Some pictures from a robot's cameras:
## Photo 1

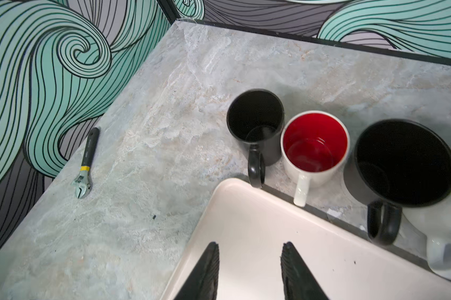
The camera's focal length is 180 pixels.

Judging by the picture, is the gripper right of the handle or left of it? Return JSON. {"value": "left"}
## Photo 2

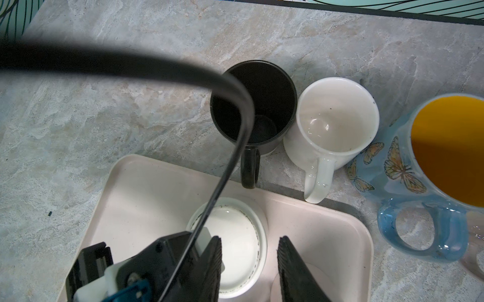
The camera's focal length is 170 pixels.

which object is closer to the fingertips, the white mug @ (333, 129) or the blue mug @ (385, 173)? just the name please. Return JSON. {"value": "blue mug"}
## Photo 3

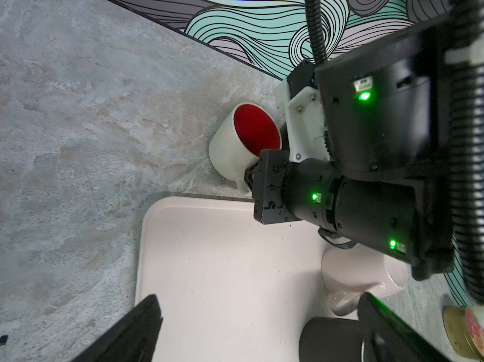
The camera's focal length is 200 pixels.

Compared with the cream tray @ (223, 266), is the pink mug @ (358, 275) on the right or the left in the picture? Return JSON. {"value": "right"}
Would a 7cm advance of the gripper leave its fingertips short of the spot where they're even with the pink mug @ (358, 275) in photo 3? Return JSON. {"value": true}
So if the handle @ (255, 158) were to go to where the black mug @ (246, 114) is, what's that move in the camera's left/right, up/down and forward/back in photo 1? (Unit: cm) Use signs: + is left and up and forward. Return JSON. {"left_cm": 1, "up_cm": 6, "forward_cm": 6}
